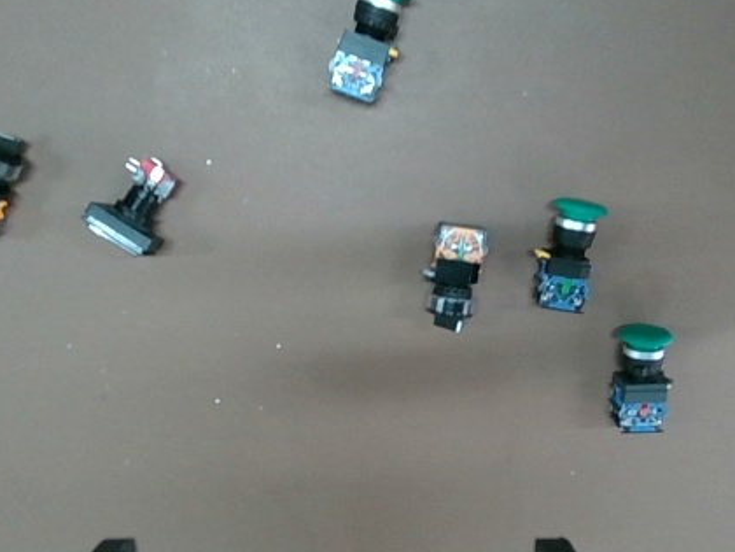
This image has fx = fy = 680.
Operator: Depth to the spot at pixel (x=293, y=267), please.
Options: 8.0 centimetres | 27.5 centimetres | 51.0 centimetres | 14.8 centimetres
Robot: 51.0 centimetres
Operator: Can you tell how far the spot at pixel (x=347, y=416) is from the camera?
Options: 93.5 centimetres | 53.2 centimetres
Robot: 53.2 centimetres
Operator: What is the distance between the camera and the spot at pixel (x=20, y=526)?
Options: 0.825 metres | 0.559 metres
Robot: 0.559 metres
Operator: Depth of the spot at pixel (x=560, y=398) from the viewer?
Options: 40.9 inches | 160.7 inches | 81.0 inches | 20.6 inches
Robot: 20.6 inches
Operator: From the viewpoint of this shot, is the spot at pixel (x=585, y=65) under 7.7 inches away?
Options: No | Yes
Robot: No
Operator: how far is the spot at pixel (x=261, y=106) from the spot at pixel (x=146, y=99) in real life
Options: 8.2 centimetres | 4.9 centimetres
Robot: 8.2 centimetres
